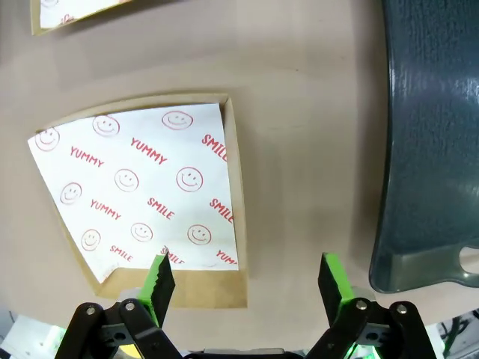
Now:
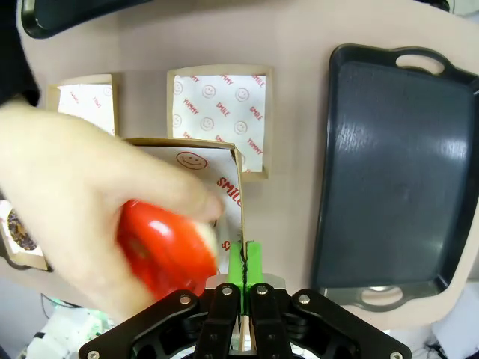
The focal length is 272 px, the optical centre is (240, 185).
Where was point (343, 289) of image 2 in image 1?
[428, 251]
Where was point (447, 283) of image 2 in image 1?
out of view
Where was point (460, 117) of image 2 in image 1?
out of view
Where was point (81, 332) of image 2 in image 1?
[46, 343]
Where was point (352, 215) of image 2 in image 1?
[444, 81]
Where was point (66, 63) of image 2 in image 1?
out of view
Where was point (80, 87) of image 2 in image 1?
out of view
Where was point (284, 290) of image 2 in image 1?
on the gripper
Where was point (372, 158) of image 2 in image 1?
out of view
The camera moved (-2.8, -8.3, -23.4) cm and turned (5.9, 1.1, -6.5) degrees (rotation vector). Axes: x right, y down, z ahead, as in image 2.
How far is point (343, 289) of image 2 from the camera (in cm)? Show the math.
Match in image 1: (428, 251)
Lens distortion: too large to triangulate
Depth ≈ 41.5 cm
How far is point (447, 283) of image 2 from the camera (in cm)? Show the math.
Match in image 1: out of view, so can't triangulate
Depth ≈ 37.5 cm
